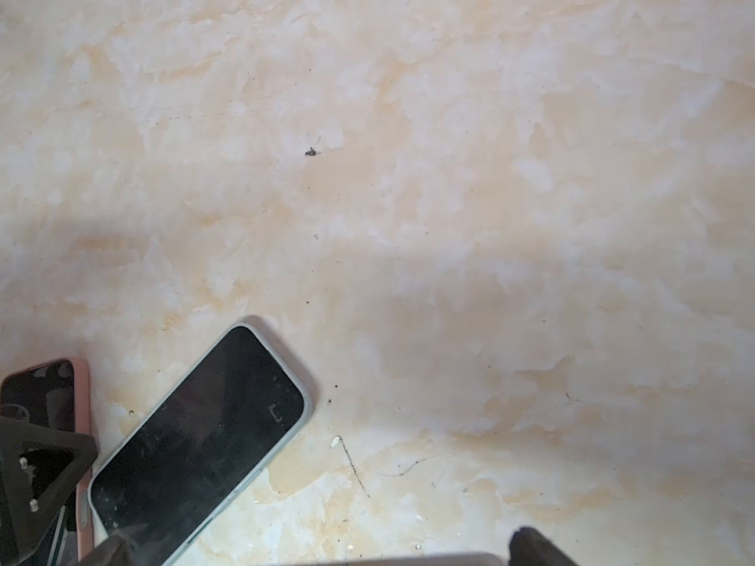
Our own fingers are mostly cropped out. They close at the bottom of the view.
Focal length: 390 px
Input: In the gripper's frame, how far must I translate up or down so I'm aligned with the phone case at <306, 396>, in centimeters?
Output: 4.6 centimeters down
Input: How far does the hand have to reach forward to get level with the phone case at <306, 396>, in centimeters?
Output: About 12.3 centimeters
